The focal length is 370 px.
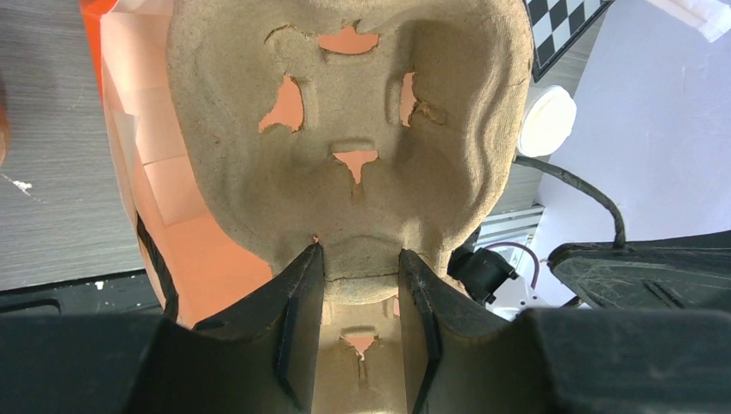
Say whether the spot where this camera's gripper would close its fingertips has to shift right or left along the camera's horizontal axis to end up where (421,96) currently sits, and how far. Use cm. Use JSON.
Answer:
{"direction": "right", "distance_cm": 2.2}

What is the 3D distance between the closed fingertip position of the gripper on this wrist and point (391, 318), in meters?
0.033

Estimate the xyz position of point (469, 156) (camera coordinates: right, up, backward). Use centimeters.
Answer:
(3.2, 1.6, -11.6)

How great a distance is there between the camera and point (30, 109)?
0.287 meters

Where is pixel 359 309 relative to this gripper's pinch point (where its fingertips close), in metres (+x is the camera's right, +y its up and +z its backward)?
(0.000, -0.024, -0.006)

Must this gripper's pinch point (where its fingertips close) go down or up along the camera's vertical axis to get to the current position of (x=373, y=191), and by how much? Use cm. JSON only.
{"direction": "up", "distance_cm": 2.5}

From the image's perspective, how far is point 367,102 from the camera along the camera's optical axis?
0.138 m

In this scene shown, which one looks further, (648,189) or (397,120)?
(648,189)

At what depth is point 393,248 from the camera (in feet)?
0.456

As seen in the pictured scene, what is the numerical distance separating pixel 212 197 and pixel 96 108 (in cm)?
27.2

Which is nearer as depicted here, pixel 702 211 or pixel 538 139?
pixel 538 139

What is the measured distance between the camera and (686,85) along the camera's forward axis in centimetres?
58.2

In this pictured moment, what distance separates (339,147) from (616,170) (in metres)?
0.711

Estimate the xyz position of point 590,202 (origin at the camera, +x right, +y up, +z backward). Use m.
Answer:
(0.442, 0.014, -0.725)

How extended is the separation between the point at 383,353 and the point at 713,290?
0.441 ft

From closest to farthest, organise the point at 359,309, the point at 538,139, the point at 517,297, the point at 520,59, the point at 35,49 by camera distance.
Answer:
the point at 520,59
the point at 359,309
the point at 35,49
the point at 538,139
the point at 517,297

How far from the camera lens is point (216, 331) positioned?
67 millimetres

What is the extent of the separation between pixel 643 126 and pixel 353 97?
27.57 inches

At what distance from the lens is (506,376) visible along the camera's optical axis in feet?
0.146

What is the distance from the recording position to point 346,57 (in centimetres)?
12.7

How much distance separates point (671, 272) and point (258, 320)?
0.536 ft

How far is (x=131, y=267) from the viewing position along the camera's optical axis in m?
0.384

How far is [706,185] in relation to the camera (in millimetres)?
578

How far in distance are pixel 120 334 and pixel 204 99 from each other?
82 millimetres

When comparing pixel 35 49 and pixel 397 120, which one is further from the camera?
pixel 35 49

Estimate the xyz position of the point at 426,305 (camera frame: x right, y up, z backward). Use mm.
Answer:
(14, -22, -87)

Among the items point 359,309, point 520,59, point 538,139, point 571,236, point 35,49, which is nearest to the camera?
point 520,59
